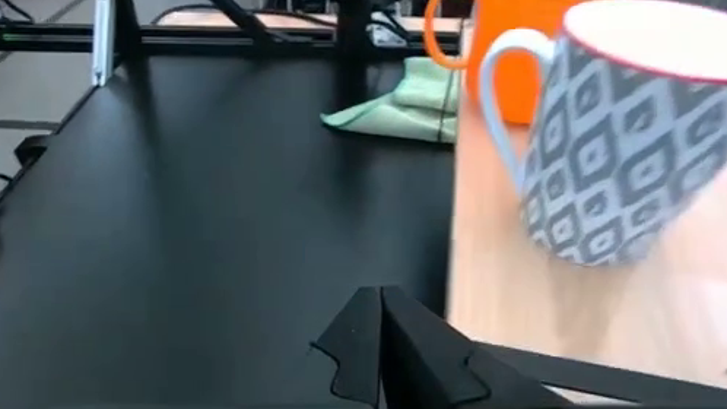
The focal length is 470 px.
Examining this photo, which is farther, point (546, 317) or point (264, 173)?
point (264, 173)

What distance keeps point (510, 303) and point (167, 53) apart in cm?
70.3

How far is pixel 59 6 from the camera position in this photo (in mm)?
2714

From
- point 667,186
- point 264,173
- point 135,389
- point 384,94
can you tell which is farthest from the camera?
point 384,94

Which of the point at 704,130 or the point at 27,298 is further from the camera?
the point at 27,298

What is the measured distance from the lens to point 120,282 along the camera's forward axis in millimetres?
395

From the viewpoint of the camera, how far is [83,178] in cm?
49.6

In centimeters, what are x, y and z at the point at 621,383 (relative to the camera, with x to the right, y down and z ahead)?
(10.5, 7.3, 19.5)

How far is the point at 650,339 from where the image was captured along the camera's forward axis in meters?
0.22

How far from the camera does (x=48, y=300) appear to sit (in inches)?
14.75

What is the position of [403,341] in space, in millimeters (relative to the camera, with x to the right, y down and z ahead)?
(7, 23, 79)

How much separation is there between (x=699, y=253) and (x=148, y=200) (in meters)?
0.46

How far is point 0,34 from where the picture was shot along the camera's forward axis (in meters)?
0.74

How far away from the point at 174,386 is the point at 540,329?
0.26 metres

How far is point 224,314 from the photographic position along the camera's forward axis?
378 millimetres

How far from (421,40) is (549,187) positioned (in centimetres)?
60.7

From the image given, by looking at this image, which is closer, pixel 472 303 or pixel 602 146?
pixel 602 146

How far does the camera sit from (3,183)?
48.5 cm

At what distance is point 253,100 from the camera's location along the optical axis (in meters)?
0.64

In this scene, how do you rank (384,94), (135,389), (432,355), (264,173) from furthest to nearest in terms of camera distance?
(384,94) > (264,173) > (135,389) > (432,355)

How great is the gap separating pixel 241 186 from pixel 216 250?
0.10 meters

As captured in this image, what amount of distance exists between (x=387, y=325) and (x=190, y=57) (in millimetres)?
747

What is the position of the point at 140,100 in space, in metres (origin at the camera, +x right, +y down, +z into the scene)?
(-0.304, -0.142, 0.627)
